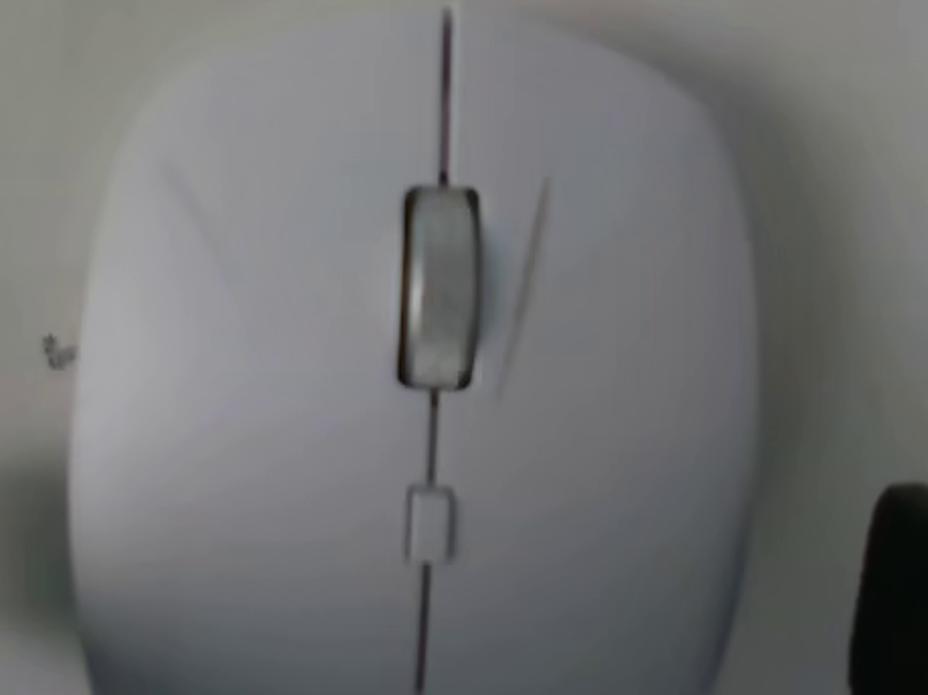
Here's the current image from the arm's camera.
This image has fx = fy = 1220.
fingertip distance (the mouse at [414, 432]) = 1.5 cm
